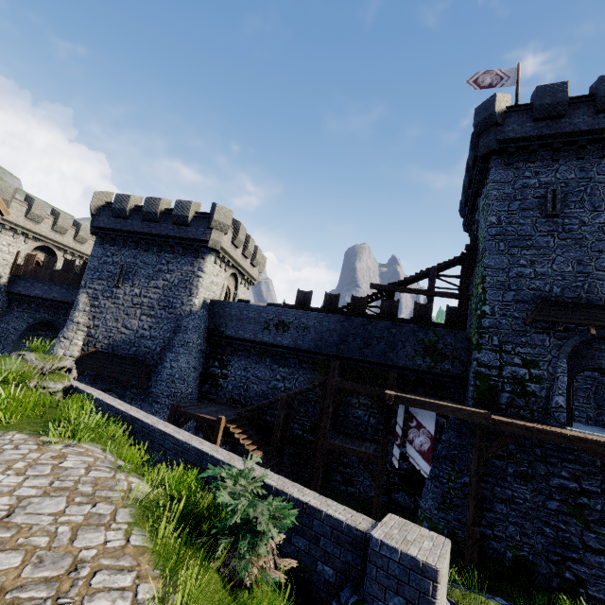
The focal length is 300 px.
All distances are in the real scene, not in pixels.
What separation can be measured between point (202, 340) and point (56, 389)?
11228 mm

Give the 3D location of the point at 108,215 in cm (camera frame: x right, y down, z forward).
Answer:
(-1504, -677, 2342)

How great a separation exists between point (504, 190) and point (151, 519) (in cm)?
1998

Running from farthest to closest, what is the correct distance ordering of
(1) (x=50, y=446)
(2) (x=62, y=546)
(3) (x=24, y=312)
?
1. (3) (x=24, y=312)
2. (1) (x=50, y=446)
3. (2) (x=62, y=546)

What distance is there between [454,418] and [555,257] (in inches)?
364

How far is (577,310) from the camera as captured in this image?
13719mm

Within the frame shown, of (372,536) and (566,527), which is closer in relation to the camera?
(372,536)

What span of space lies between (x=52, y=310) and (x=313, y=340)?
78.3 ft

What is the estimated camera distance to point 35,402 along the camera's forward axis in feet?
25.1

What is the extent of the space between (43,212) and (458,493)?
38.4 metres

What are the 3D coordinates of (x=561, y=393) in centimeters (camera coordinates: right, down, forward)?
(1142, 401, 1331)

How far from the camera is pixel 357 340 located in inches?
751

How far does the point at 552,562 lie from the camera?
455 inches

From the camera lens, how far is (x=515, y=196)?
16078 mm

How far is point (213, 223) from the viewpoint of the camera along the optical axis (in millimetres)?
21609

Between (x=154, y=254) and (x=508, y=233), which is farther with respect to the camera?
(x=154, y=254)

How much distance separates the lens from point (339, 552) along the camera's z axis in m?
4.93

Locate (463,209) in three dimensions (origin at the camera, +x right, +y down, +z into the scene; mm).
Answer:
(14053, -8119, 26375)

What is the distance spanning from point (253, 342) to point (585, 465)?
17.8 metres

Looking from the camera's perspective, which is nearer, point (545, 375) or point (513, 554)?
point (513, 554)

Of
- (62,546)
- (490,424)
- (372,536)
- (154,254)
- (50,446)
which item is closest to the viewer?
(62,546)

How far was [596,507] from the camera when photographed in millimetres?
11734

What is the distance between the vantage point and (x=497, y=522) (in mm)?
12477
